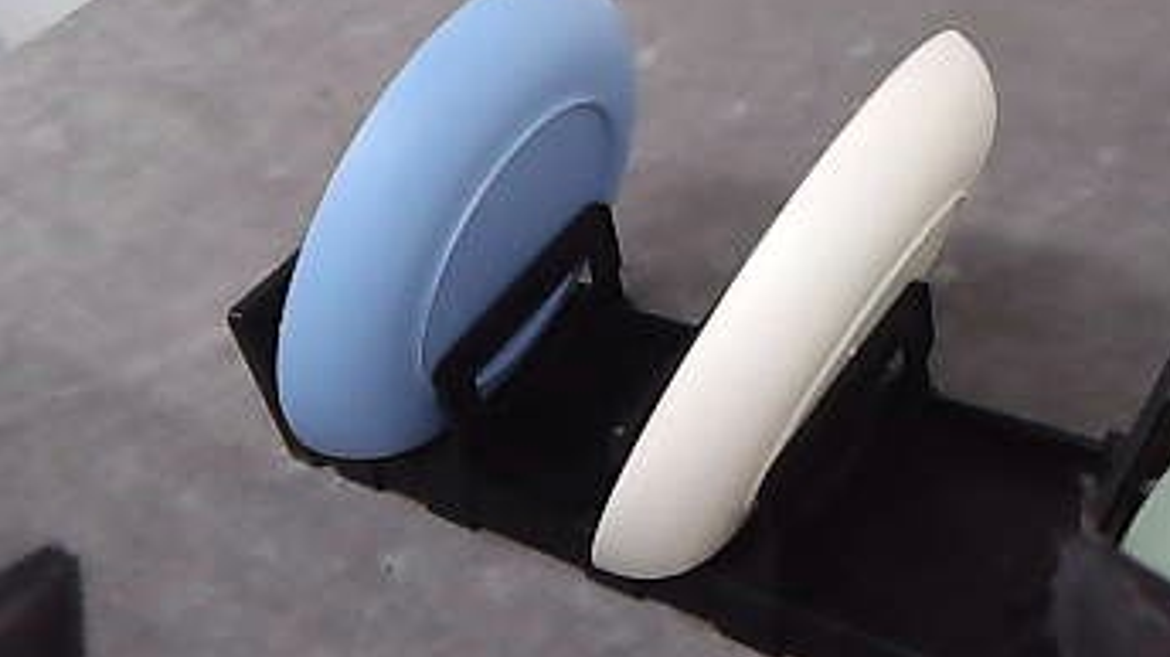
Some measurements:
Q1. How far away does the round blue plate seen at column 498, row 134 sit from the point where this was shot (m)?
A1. Depth: 0.491 m.

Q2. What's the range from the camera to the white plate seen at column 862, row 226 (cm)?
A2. Around 39.2 cm.

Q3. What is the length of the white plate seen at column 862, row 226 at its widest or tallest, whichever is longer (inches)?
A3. Estimated 6.8 in.

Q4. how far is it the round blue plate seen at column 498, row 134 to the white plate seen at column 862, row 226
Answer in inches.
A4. The distance is about 5.6 in.

